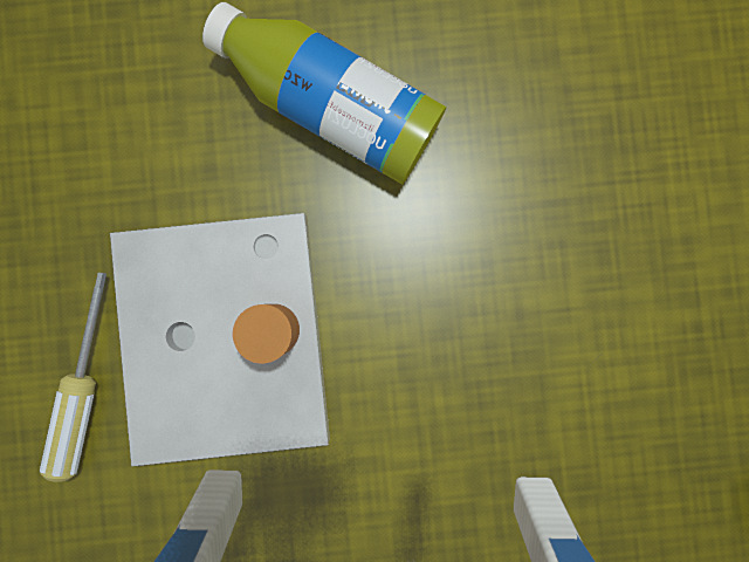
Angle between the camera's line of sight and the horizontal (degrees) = 88 deg
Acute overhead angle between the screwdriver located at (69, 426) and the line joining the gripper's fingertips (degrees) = 80 deg
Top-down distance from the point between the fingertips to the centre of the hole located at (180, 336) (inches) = 5.0 inches
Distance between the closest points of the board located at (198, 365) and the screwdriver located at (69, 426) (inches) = 0.3 inches
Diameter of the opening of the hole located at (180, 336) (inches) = 0.7 inches
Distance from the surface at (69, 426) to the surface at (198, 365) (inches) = 3.5 inches
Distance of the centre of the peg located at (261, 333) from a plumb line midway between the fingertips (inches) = 2.9 inches
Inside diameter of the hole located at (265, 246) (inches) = 0.6 inches
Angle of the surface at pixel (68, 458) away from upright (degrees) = 37 deg
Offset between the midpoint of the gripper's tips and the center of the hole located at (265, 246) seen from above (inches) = 4.4 inches
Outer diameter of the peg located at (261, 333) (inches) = 1.3 inches
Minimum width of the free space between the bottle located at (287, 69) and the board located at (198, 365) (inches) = 1.9 inches
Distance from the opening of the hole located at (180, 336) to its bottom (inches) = 0.5 inches
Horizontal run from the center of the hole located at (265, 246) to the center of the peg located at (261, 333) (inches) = 2.1 inches
